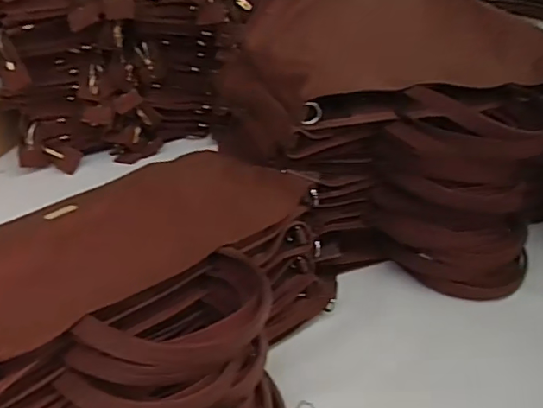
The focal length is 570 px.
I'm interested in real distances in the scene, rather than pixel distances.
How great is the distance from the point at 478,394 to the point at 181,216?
0.999 feet

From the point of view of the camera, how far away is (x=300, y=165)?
1.814ft

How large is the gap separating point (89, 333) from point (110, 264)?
3.60 inches

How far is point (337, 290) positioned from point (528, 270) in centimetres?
19.7

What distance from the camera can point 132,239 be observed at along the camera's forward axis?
1.662ft

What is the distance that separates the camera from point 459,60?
59.4cm

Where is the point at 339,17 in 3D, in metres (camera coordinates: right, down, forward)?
(0.075, -0.203, 0.630)

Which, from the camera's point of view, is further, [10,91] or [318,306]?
[10,91]

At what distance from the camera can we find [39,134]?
871 mm

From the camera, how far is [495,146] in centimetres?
51.2

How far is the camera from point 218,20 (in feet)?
2.728

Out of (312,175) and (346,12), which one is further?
(346,12)

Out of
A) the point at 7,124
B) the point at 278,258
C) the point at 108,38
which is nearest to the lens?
the point at 278,258

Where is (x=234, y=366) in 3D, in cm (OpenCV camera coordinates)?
(-2.6, 11.2, 38.6)

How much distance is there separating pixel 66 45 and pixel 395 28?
0.475 m

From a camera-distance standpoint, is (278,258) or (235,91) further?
(235,91)

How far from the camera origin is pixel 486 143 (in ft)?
1.696

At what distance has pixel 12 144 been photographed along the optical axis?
35.50 inches

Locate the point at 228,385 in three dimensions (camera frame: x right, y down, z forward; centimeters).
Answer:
(-3.0, 12.4, 38.3)

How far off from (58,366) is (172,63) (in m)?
0.598

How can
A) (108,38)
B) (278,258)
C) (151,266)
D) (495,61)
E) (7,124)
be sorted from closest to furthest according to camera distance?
(151,266) < (278,258) < (495,61) < (108,38) < (7,124)

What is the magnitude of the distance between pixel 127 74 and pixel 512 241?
0.578 meters

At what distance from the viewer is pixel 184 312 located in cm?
46.6
